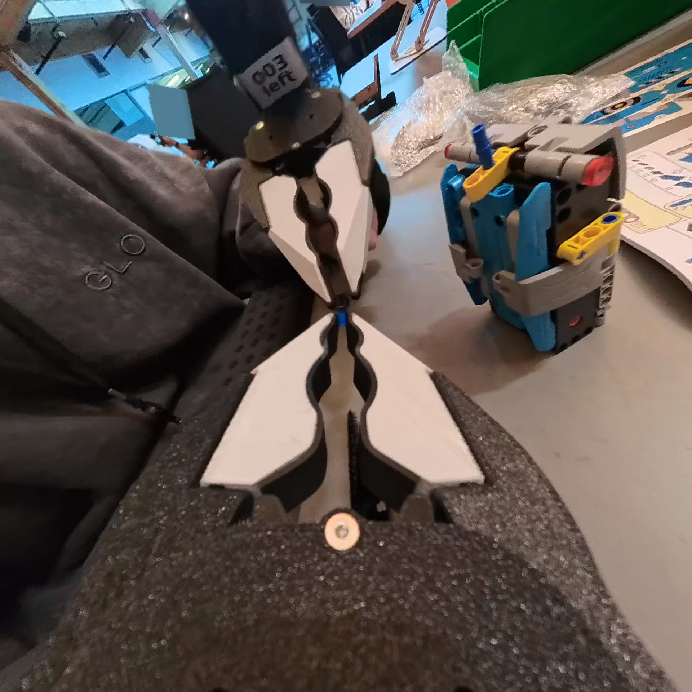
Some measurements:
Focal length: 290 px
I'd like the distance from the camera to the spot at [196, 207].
The distance from the camera to the spot at [196, 207] is 0.356 metres.

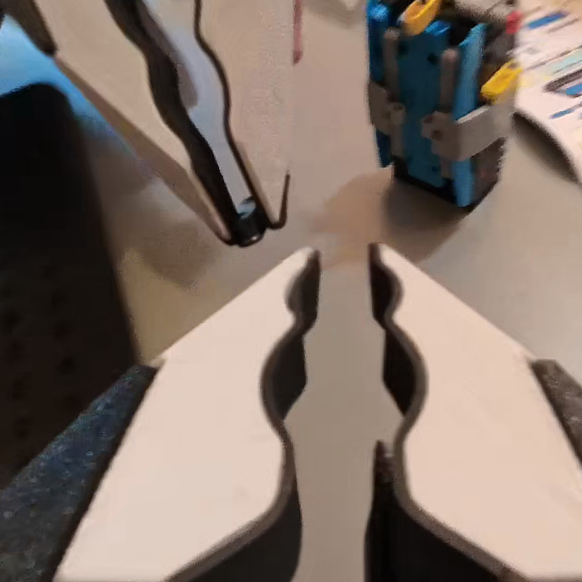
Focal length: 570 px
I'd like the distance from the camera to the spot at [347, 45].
The distance from the camera to the spot at [347, 45] is 0.428 metres.

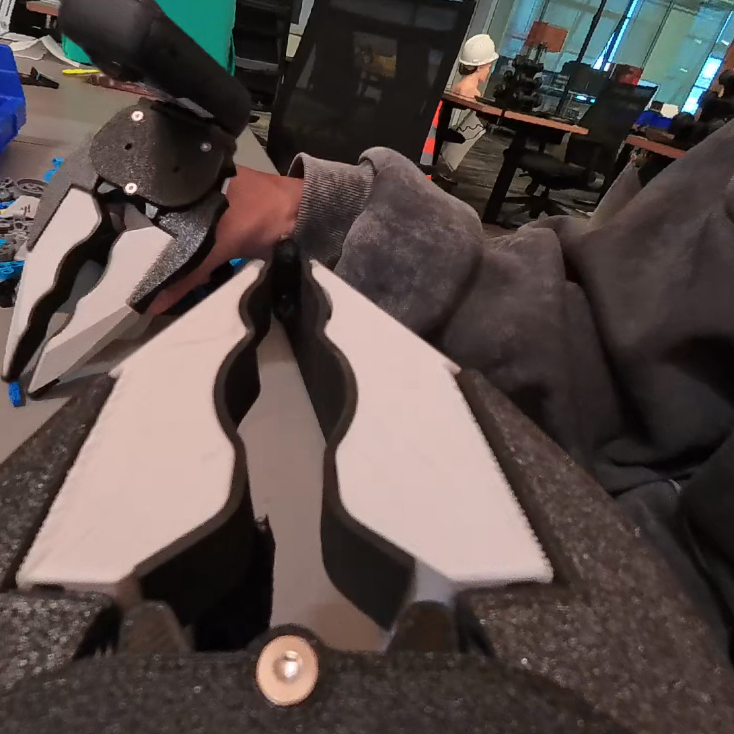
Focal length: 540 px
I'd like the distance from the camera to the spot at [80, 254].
The distance from the camera to the spot at [80, 254] is 0.256 metres.

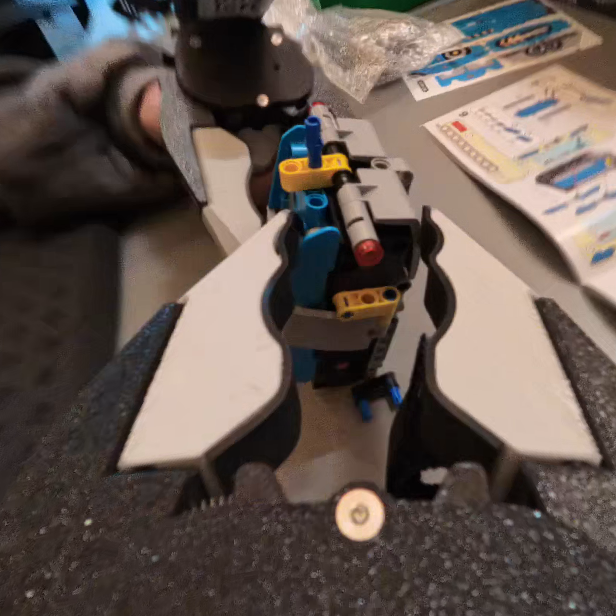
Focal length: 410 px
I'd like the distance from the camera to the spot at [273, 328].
The distance from the camera to the spot at [273, 328] is 0.089 metres.

